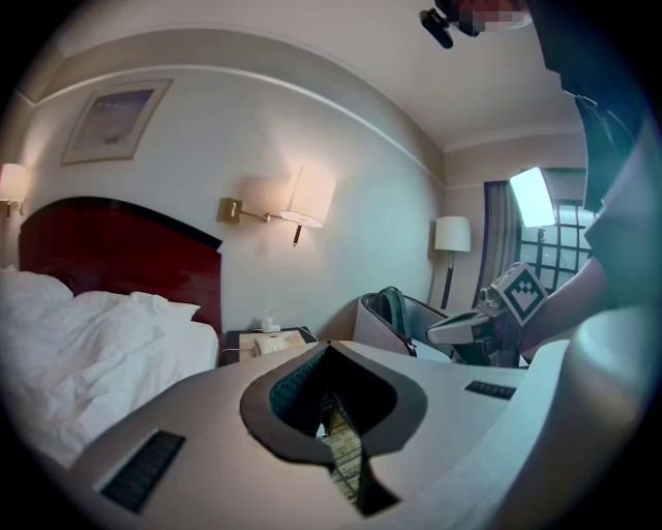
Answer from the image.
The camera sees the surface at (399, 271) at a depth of 60 in.
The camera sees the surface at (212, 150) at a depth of 25 in.
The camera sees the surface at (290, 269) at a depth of 38 in.
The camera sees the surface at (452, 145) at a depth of 69 in.
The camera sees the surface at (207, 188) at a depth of 26 in.
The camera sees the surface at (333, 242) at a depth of 43 in.
